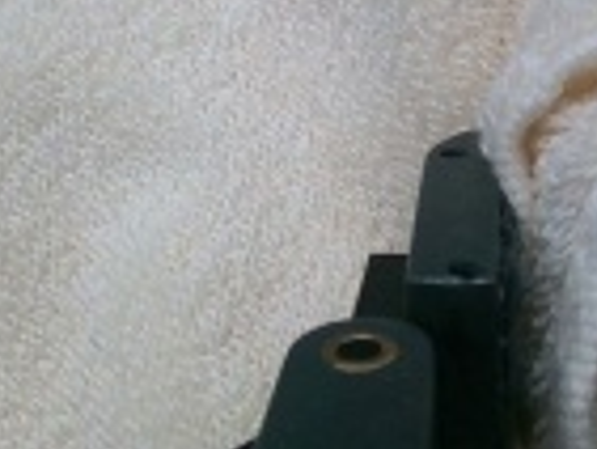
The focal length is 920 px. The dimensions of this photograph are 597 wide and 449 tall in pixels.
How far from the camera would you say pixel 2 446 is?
103mm

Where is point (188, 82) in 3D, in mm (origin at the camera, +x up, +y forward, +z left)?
(18, 122, 13)

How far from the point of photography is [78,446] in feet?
0.34

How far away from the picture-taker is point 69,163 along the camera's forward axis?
0.388ft

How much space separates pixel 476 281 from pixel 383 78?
0.04m

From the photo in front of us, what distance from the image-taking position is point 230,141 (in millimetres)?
118

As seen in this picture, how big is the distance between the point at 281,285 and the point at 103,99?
3.4 cm

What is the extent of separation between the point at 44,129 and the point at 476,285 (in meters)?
0.07

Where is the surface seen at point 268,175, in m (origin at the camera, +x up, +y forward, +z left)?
(0.006, 0.114, 0.003)

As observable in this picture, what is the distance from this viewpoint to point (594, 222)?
2.87 inches

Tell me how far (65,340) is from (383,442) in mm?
57

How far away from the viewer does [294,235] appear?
110 mm

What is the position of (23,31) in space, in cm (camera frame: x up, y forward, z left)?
(2.5, 12.6, 3.4)

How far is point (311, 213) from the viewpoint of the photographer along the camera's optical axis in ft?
0.36

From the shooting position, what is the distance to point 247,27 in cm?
12.1

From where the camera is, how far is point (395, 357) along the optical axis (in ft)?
0.22
